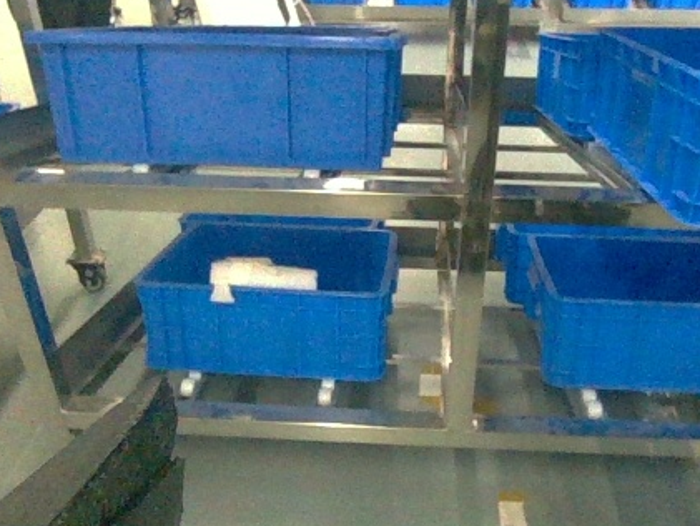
Q: Is point 223,312 farther from the camera than point 647,92? True or false?
A: True
Q: Which one's nearer, point 64,75 or point 507,451?
A: It's point 64,75.
Q: Estimate the distance between the camera and point 261,172.
A: Depth: 95.4 centimetres.
